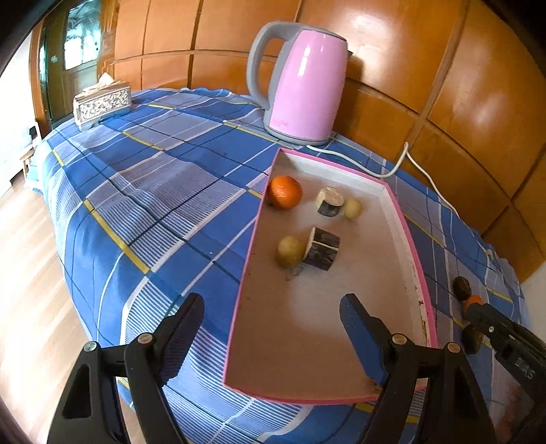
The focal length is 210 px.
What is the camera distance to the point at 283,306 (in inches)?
6.65

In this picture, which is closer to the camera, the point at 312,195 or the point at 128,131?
the point at 312,195

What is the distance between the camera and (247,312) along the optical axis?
160 millimetres

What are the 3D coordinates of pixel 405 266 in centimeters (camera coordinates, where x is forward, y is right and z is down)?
(21.8, 16.5, 3.5)

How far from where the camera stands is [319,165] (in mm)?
300

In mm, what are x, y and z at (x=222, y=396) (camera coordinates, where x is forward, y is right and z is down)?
(126, -38, 123)

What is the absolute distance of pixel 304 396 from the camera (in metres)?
0.123

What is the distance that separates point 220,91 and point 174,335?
2.384ft

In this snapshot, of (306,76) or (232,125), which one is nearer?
(306,76)

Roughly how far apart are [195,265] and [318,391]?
14.8 centimetres

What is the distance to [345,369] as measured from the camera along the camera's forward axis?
140 millimetres

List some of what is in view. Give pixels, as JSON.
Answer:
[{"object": "dark round fruit", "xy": [473, 338]}, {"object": "orange fruit", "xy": [473, 301]}]

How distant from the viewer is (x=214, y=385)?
12.8cm

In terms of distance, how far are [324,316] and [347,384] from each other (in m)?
0.065

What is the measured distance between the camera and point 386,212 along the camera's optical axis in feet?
0.935

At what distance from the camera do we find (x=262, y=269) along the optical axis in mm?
188

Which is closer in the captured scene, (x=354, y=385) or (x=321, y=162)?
(x=354, y=385)

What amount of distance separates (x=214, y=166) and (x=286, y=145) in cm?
15.1
